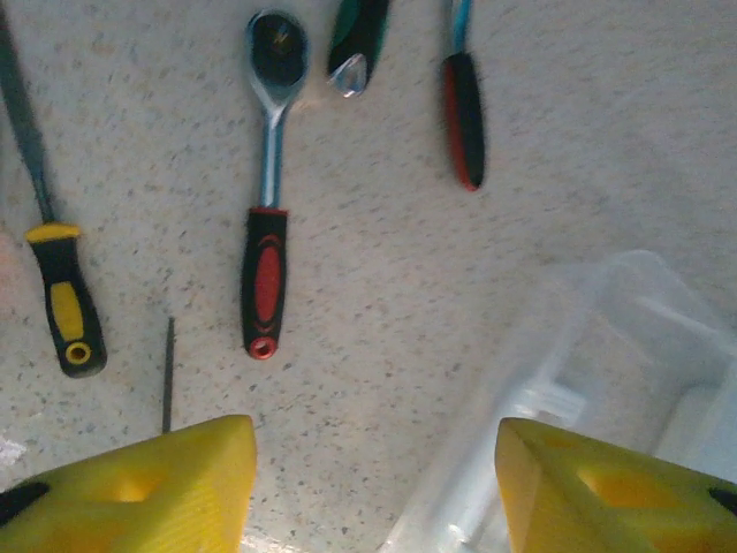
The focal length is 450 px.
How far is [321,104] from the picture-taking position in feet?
0.688

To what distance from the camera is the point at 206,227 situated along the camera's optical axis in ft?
0.647

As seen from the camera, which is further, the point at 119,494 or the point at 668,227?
the point at 668,227

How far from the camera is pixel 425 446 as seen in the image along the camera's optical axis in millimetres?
248

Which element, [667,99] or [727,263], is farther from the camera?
[727,263]

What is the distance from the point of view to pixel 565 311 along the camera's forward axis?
27.5cm

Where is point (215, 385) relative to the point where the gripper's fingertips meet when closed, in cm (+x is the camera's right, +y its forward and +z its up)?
(-7.1, 11.2, -1.6)

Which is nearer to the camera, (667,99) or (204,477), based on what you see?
(204,477)

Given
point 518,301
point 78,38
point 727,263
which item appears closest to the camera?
point 78,38

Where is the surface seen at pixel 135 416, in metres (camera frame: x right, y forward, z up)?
(-0.102, 0.194, -0.061)

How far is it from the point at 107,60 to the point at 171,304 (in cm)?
10.2

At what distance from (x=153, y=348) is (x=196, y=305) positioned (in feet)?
0.083

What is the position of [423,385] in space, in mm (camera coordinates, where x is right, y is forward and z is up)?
(30, 244, -60)

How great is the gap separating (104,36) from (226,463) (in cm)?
18.1

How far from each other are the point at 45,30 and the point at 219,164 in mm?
78

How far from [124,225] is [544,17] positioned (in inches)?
9.61

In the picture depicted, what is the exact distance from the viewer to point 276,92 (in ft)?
0.624

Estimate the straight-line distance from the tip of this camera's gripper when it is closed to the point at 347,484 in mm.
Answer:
159

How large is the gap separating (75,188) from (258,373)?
11.0cm

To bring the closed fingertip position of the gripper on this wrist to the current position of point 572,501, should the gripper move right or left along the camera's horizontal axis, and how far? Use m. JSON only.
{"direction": "right", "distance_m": 0.026}

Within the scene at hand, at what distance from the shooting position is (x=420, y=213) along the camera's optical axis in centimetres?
23.4

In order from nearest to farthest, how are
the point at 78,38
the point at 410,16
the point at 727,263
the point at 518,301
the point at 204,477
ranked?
the point at 204,477 < the point at 78,38 < the point at 410,16 < the point at 518,301 < the point at 727,263

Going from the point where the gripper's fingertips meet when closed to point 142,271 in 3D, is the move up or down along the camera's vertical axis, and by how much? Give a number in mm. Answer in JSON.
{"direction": "up", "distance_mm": 36}

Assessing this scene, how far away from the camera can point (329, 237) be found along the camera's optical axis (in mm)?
218

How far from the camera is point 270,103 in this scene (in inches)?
7.60

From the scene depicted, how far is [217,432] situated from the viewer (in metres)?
0.081

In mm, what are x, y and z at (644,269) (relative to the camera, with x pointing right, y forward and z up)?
(184, 296, 5)
